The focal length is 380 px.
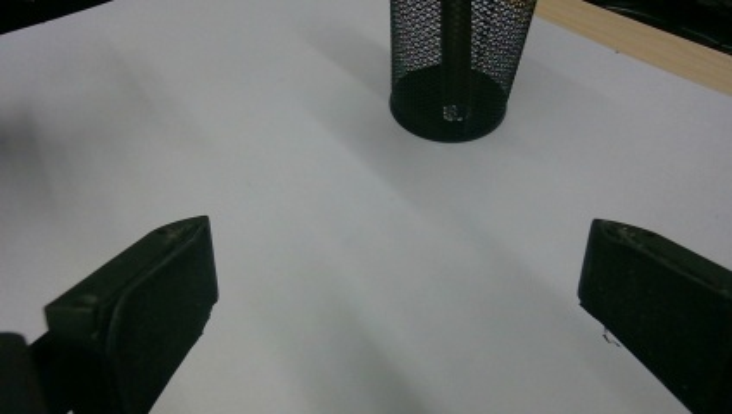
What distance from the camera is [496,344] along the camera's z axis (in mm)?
171

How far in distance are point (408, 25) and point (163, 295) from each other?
0.194 meters

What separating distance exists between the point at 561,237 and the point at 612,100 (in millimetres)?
132

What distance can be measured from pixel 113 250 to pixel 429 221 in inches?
7.19

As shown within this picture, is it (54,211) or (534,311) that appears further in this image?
(54,211)

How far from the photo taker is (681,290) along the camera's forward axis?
0.226ft

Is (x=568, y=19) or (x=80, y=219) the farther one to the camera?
(x=568, y=19)

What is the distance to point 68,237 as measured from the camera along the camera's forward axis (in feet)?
0.733

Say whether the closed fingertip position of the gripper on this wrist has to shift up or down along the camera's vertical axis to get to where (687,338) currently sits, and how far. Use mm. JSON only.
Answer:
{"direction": "down", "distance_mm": 18}

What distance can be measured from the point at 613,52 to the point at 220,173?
12.54 inches

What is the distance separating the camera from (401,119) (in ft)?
0.855

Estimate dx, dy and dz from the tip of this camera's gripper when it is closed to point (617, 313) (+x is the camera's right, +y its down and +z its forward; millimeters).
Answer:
(47, 17, -29)

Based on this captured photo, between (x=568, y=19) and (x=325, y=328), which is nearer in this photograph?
(x=325, y=328)

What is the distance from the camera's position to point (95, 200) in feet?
0.787

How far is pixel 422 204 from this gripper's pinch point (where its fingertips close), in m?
0.112

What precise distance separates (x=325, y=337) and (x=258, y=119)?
0.173 meters

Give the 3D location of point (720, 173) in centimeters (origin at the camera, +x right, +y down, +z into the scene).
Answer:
(21.1, -2.0, 22.1)

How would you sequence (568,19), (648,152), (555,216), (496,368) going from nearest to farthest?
1. (496,368)
2. (555,216)
3. (648,152)
4. (568,19)

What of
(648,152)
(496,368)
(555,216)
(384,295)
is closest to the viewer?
(496,368)

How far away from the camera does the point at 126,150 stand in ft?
0.874

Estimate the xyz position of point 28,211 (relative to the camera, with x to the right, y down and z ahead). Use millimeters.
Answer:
(-215, 3, 238)

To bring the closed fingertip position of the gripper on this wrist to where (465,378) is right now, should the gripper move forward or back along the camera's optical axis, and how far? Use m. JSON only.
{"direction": "forward", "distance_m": 0.051}

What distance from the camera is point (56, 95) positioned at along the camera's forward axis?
313 millimetres

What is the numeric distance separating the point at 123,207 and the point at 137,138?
0.215 feet

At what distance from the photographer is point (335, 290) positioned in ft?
0.631

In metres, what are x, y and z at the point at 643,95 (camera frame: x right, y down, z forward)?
(0.199, -0.079, 0.267)

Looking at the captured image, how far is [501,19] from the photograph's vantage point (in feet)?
0.617
